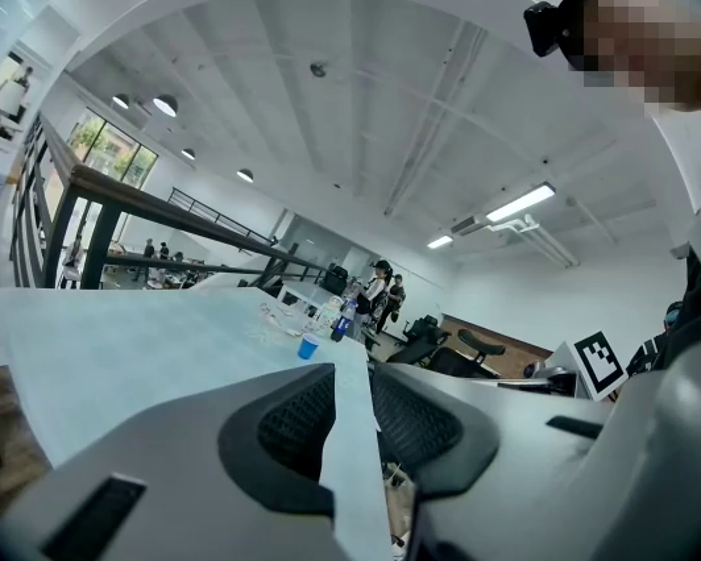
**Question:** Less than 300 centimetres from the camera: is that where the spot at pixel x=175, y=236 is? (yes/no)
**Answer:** No

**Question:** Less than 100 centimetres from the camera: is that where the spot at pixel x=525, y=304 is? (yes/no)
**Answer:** No

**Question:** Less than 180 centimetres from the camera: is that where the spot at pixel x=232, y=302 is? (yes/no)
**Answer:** Yes

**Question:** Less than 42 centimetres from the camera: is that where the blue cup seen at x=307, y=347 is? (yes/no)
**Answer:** No

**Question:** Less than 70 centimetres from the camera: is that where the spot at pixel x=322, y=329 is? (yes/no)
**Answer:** No

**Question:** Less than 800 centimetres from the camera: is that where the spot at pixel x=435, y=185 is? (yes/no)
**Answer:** Yes

